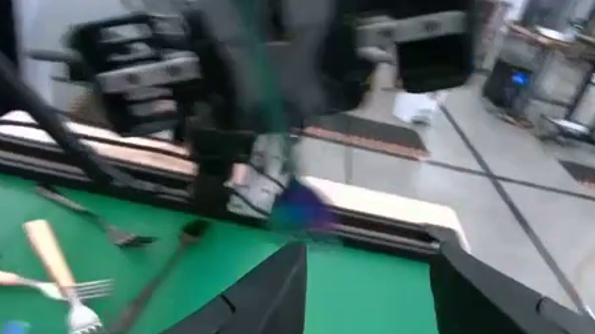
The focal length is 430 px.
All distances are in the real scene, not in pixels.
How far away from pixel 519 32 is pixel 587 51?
72.1 centimetres

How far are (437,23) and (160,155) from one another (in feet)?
1.865

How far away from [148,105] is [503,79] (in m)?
4.904

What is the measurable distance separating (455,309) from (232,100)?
14.2 cm

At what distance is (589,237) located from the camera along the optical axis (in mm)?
2634

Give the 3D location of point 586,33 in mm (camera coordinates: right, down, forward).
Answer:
(2806, -1296, 4032)

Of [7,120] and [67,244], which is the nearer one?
[67,244]

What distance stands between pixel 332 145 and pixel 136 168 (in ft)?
7.787

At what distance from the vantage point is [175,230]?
1.881ft

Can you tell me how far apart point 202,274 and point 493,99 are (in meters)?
4.691

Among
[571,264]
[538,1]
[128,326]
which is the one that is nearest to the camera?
[128,326]

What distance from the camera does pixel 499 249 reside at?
2.289 m

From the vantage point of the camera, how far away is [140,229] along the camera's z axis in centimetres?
56.1

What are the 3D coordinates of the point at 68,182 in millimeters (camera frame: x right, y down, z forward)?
(-307, 22, 602)

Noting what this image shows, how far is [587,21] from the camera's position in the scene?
13.397ft

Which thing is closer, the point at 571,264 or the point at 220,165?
the point at 220,165

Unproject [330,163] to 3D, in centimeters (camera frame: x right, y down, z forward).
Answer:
(21.6, -2.3, 273.2)

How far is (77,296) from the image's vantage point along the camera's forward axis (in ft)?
1.477

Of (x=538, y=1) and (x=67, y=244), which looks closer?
(x=67, y=244)

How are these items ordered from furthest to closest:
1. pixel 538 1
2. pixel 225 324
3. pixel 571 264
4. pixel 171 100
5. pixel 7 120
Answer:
pixel 538 1 > pixel 571 264 > pixel 7 120 > pixel 171 100 > pixel 225 324

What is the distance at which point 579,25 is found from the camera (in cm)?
407.4

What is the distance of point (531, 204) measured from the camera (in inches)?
112.65

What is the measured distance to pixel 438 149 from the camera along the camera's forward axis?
3.311 metres
